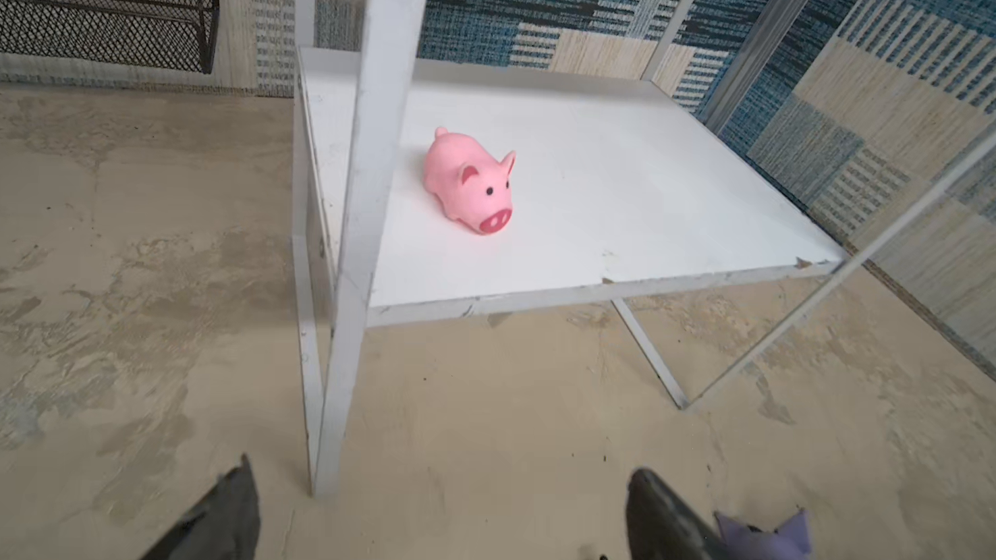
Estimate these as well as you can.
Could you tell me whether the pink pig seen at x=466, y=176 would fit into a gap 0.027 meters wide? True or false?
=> False.
